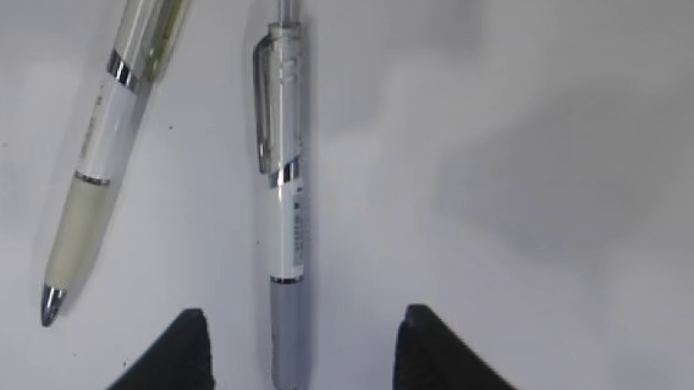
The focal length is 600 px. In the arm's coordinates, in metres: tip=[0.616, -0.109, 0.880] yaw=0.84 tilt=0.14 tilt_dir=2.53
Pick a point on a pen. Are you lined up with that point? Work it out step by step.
Pen: pixel (276, 53)
Spot straight below the gripper: (298, 206)
Gap right in the picture ≈ -0.007 m
Gap up in the picture ≈ 0.049 m
Picture right, in the arm's axes = (cos(yaw), sin(yaw)) = (cos(0.84), sin(0.84)) = (0.667, 0.745)
Picture up, in the arm's axes = (-sin(yaw), cos(yaw)) = (-0.745, 0.667)
Move = gap right * picture right + gap up * picture up = -0.007 * (0.667, 0.745) + 0.049 * (-0.745, 0.667) = (-0.041, 0.027) m
New position = tip + move = (0.616, -0.109) + (-0.041, 0.027) = (0.575, -0.082) m
Distance to move = sqrt((-0.041)^2 + 0.027^2) = 0.049 m
Lined up (within 0.02 m)? 0.049 >= 0.02, so no
